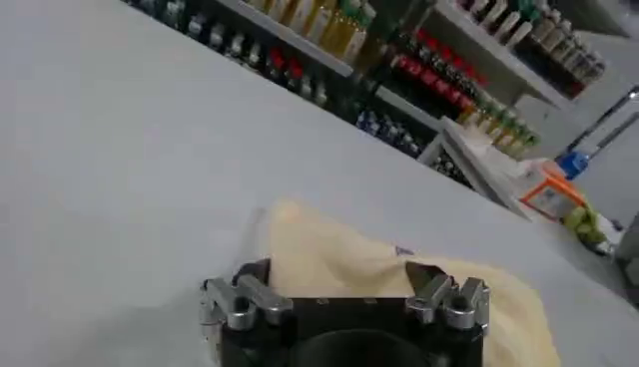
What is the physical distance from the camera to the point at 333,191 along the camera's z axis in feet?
1.16

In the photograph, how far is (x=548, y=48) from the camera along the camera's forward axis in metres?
1.31

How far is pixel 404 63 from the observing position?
1255mm

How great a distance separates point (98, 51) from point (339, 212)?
0.900 feet

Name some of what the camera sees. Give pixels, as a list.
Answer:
- shirt (329, 257)

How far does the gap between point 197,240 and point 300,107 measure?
31.0 centimetres

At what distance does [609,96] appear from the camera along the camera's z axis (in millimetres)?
1732

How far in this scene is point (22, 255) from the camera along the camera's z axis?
0.15 meters

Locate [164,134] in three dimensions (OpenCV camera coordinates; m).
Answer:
(-0.129, -0.044, 0.271)

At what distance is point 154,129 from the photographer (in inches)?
10.55

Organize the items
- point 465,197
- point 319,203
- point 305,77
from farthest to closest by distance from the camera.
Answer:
point 305,77 > point 465,197 > point 319,203

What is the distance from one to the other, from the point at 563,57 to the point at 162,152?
1.64 meters

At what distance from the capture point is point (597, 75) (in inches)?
55.16

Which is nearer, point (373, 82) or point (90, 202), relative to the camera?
point (90, 202)

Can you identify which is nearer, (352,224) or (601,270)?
(352,224)

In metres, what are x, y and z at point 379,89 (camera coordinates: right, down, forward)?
(0.229, -0.382, 1.273)

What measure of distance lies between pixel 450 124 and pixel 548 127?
0.83 m

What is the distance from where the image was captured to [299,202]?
30.3cm
